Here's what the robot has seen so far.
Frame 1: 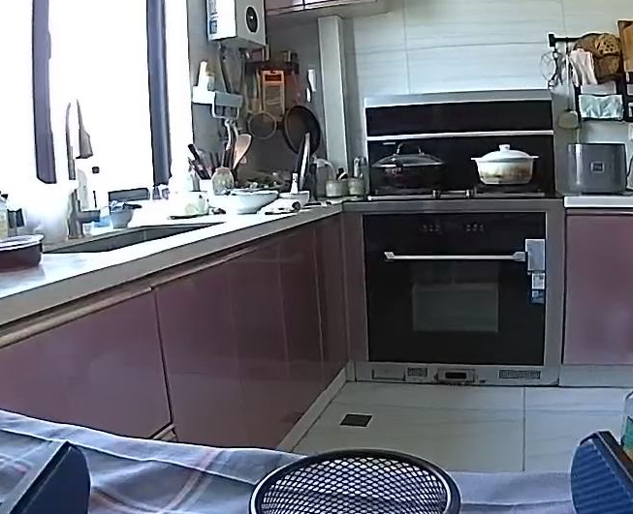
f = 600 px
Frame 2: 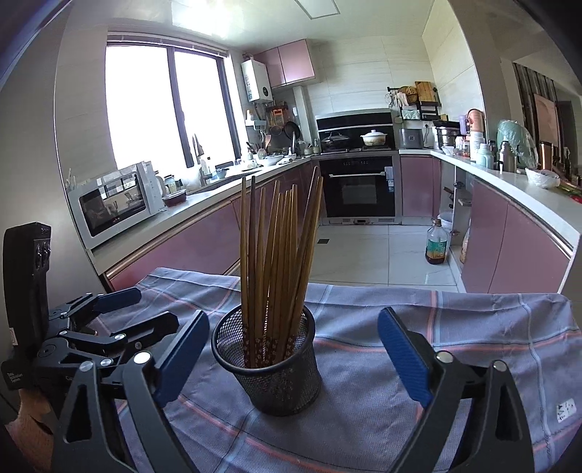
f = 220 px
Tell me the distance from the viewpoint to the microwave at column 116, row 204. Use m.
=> 0.67
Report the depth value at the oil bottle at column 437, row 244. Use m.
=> 1.41
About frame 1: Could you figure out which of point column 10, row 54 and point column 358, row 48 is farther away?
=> point column 358, row 48
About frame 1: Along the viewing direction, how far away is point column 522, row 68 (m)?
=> 2.68
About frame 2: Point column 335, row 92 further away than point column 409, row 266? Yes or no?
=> Yes.
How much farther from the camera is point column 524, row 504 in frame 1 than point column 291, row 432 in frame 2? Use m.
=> 0.19
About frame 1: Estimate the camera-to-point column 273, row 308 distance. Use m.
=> 1.83
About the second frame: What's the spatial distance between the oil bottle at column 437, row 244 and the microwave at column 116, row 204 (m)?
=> 1.92
